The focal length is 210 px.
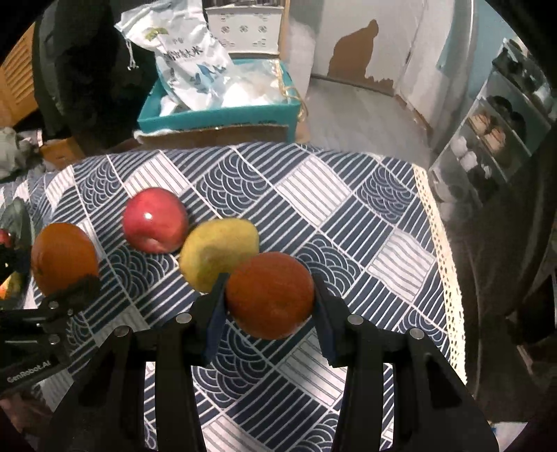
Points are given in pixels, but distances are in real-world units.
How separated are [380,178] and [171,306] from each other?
1.013ft

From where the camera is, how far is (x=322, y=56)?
1.10m

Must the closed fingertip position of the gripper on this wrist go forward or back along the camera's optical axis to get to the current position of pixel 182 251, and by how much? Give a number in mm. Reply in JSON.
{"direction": "forward", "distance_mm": 48}

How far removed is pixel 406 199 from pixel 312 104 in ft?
3.37

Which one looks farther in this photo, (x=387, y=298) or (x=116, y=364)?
(x=387, y=298)

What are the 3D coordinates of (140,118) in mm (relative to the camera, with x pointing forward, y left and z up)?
(355, 273, 226)

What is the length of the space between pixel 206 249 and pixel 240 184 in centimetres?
11.7

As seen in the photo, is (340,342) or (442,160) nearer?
(340,342)

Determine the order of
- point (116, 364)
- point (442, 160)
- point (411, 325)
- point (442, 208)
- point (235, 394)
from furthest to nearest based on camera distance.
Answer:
1. point (442, 160)
2. point (442, 208)
3. point (411, 325)
4. point (235, 394)
5. point (116, 364)

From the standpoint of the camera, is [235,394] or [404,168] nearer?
[235,394]

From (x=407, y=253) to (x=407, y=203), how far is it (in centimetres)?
7.7

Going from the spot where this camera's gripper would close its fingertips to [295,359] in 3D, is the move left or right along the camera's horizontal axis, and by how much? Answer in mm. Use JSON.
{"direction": "right", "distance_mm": 24}

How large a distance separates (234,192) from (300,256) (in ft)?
0.36

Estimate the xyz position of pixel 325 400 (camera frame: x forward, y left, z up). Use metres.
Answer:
(0.153, -0.055, -0.172)

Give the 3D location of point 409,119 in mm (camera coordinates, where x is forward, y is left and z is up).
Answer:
(1122, -970, 731)

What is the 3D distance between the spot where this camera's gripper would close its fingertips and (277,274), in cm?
3.9

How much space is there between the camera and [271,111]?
1.280 ft

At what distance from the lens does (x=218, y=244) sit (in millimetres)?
171

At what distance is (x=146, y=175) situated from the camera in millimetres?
249

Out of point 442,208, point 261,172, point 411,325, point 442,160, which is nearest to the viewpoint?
point 411,325

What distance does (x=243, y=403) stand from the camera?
149 millimetres

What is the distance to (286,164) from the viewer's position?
0.27m

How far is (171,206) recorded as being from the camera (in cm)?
18.7

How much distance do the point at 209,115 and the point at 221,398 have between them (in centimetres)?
44.8

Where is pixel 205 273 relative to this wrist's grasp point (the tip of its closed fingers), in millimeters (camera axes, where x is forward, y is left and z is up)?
(37, 53, -3)

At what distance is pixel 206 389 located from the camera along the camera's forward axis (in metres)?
0.15

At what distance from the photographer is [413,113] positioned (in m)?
1.15
